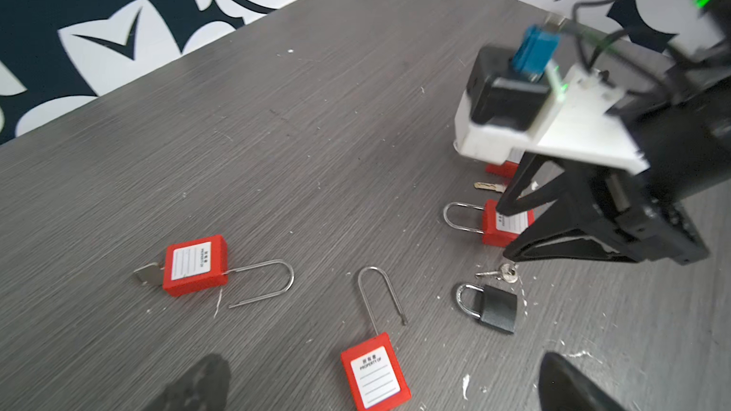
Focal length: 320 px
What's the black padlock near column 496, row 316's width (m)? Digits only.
0.031

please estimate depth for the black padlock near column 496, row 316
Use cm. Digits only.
27.0

